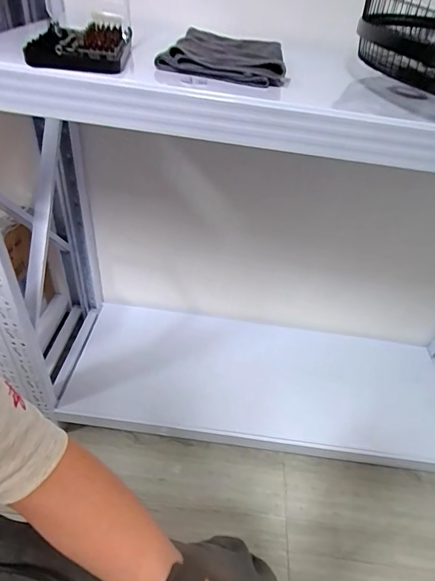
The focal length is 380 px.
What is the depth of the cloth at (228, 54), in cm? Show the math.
Edges: (156, 55), (285, 77)
True size ≈ 17.8 cm
Apparent size = √((285 − 156)² + (77 − 55)²) = 131 px
Distance from the camera = focal length × true size / apparent size = 380 × 17.8 / 131 = 51.6 cm
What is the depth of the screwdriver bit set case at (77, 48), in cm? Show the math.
Edges: (25, 45), (130, 54)
True size ≈ 13.3 cm
Apparent size = √((130 − 25)² + (54 − 45)²) = 105 px
Distance from the camera = focal length × true size / apparent size = 380 × 13.3 / 105 = 48.1 cm
